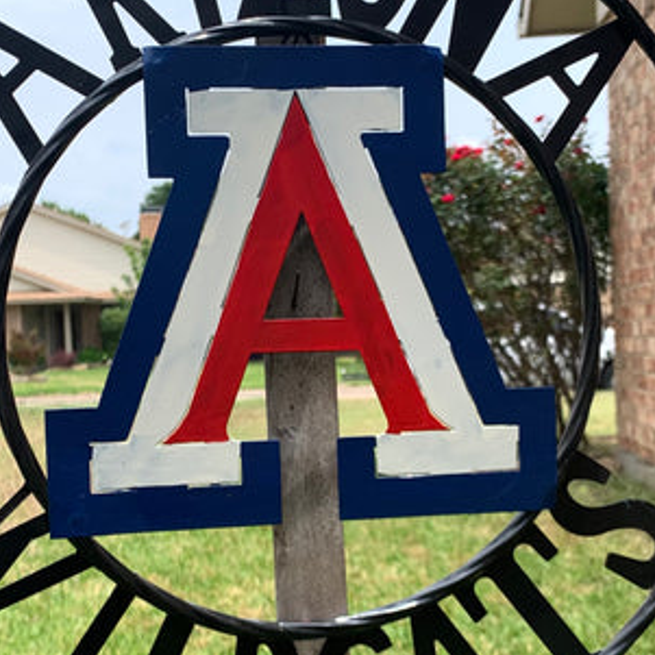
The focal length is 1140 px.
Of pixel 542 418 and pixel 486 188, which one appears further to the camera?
pixel 486 188

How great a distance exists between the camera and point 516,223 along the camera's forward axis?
8.57 meters

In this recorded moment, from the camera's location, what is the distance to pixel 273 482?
147 centimetres

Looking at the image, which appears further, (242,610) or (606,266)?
(606,266)

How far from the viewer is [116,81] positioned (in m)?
1.47

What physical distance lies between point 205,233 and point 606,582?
148 inches

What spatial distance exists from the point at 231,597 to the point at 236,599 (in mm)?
52

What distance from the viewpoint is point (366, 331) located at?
146 centimetres

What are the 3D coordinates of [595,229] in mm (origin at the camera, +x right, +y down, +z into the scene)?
(2027, -740, 8622)

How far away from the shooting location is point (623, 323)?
775 cm

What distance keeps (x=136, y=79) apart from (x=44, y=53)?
14 centimetres

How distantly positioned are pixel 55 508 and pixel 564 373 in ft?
26.3

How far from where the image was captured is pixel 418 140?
148 centimetres

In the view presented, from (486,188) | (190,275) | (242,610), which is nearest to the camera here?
(190,275)

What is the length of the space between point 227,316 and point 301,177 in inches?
7.8

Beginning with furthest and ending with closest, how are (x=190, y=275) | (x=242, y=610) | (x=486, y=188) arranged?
(x=486, y=188), (x=242, y=610), (x=190, y=275)

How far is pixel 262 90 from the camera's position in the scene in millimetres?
1434

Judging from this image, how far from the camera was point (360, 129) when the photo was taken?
4.76 feet

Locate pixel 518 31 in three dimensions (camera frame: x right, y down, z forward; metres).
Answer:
(1.43, -2.21, 8.55)

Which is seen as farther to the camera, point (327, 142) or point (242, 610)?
point (242, 610)

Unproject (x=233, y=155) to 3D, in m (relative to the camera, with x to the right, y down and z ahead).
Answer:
(-0.12, -0.21, 1.43)

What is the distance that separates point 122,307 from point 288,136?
30206 mm

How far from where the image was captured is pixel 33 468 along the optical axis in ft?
4.90
